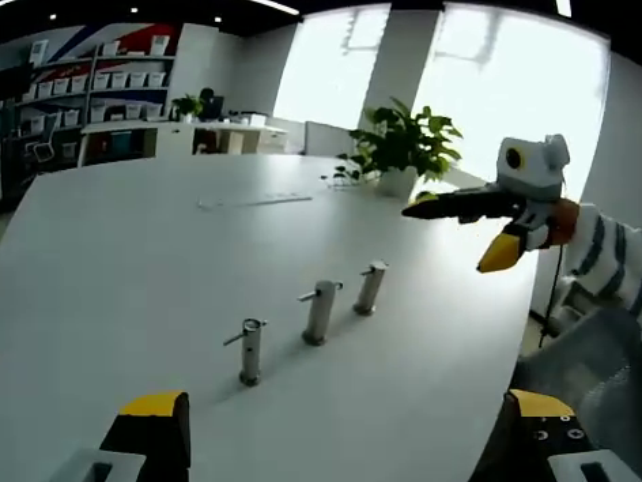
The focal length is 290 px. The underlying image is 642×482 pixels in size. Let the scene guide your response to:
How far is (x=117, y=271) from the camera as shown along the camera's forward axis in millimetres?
303

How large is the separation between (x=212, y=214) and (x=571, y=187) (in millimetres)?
2578

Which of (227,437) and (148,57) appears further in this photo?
(148,57)

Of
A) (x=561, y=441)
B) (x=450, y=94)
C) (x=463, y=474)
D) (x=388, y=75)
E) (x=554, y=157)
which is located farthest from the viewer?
(x=388, y=75)

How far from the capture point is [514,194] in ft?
0.89

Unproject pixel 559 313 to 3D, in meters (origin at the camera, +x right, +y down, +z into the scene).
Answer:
(1.230, 0.344, 1.083)

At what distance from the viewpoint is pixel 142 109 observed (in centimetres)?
384.1

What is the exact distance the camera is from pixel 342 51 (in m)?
3.23

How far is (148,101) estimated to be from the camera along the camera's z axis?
3.91 m

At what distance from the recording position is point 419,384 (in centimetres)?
24.5

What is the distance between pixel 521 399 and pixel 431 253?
52.3 cm

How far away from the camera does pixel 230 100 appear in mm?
5029

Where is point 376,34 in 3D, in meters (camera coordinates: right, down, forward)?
(0.608, -2.558, 2.849)

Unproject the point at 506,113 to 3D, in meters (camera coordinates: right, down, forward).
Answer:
(1.618, -1.197, 2.024)

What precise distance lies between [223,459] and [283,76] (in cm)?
474.1

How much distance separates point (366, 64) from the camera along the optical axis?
3.02 m

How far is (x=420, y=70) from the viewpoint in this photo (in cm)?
246.4

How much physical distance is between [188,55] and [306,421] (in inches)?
226.05

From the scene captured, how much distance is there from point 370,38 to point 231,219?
3521 millimetres

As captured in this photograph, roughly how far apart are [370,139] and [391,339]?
2.605ft

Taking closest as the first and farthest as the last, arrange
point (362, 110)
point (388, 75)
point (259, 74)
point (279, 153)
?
point (388, 75) < point (362, 110) < point (279, 153) < point (259, 74)

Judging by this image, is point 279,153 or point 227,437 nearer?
point 227,437

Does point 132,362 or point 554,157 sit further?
point 554,157
